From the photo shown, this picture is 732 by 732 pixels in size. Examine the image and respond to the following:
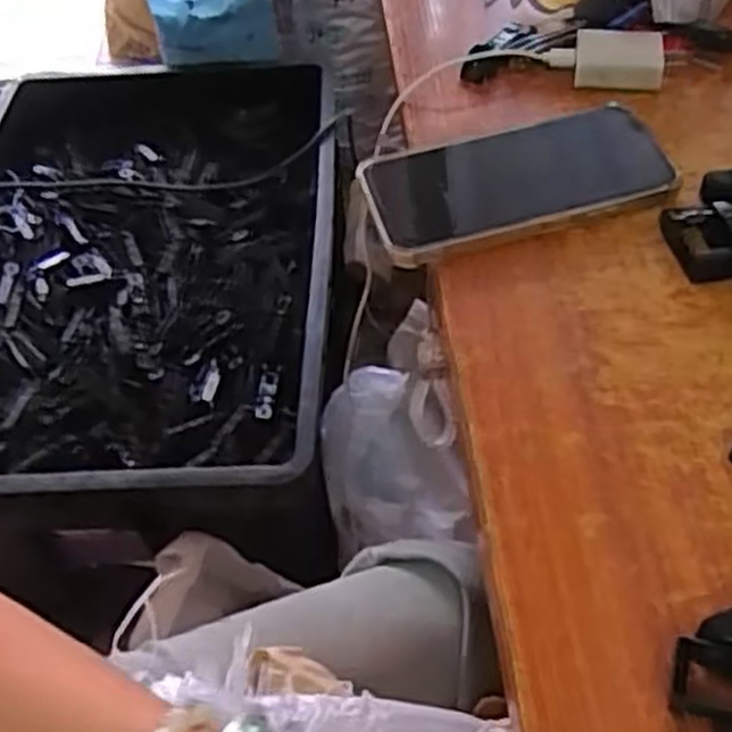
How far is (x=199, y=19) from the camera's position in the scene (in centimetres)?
104.1

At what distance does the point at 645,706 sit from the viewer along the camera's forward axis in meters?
0.334

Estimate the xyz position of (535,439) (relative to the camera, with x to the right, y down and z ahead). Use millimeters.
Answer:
(75, 31, 403)

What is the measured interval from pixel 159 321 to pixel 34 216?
236 millimetres

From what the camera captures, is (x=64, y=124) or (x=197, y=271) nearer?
(x=197, y=271)

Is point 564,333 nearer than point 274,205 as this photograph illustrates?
Yes

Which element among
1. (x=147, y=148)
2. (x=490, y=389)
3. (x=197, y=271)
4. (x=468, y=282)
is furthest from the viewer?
(x=147, y=148)

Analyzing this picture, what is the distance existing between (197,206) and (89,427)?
29.4cm

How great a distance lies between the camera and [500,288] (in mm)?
457

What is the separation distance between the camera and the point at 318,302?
83.1 cm

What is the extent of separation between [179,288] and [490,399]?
0.591m

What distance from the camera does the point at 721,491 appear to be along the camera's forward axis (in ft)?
1.256

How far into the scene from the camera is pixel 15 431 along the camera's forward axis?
2.802 feet

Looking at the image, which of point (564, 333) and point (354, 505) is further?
point (354, 505)

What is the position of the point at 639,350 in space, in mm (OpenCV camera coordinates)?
(130, -9, 431)

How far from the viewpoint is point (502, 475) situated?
391mm

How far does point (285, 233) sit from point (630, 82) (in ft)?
1.662

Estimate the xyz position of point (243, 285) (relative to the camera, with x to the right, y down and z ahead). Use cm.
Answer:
(-12.7, -8.6, 93.8)

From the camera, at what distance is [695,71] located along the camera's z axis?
55.3cm

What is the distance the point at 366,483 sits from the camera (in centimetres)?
91.5

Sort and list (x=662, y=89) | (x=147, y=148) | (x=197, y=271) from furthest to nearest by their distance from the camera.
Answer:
(x=147, y=148) > (x=197, y=271) > (x=662, y=89)

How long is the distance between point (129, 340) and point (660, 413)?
610 mm

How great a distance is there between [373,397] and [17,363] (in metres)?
0.348
